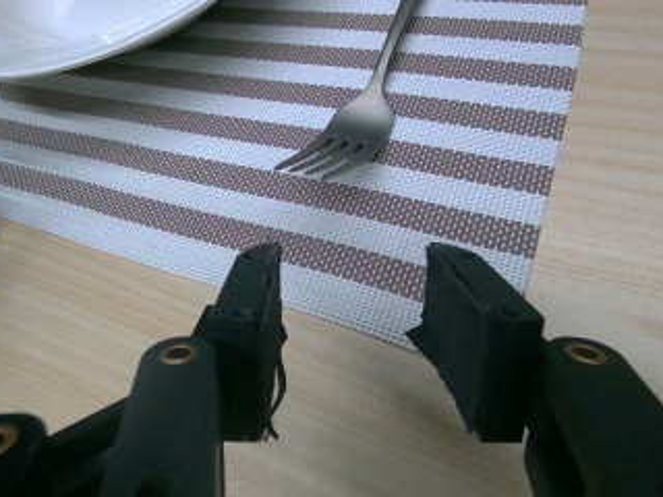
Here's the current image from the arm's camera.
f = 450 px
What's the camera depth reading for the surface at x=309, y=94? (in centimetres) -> Approximately 18.4cm
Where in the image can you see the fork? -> x=353, y=129
